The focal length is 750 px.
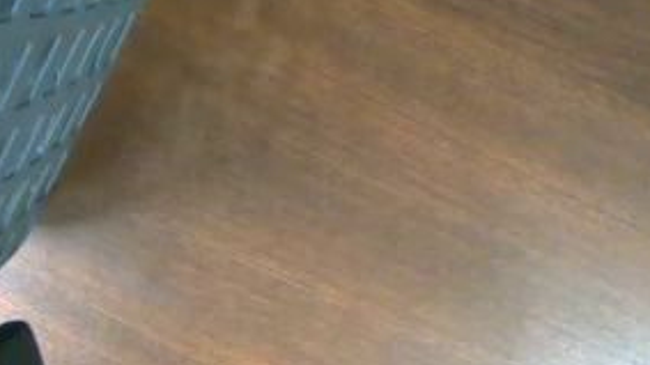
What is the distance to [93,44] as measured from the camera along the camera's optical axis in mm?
331

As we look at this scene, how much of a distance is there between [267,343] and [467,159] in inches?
5.95

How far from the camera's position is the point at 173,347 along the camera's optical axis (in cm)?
44.0

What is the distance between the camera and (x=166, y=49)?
1.312ft

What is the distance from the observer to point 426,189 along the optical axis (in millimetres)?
400

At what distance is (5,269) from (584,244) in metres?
0.317

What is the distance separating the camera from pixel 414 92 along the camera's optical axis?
0.388 m

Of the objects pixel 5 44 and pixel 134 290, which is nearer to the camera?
pixel 5 44

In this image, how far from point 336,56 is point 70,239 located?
0.178 meters

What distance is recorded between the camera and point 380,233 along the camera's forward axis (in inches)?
16.11

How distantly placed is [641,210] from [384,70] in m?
0.157

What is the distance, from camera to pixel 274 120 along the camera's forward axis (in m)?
0.402

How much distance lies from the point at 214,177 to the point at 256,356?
0.340ft

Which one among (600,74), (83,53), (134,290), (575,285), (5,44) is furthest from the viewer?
(134,290)

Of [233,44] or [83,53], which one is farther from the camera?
[233,44]

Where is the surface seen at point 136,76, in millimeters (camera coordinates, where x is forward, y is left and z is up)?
(405, 98, 57)

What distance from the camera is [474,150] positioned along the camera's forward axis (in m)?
0.392

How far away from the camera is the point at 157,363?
44.4 cm

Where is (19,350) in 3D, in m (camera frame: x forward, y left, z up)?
(0.098, 0.036, -0.020)

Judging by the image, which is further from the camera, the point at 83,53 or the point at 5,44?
the point at 83,53

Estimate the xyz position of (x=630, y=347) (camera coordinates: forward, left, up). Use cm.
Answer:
(40.7, -16.9, -9.2)

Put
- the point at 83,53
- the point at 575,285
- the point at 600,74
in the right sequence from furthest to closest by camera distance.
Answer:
the point at 575,285, the point at 600,74, the point at 83,53

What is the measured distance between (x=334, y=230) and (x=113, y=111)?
0.438ft
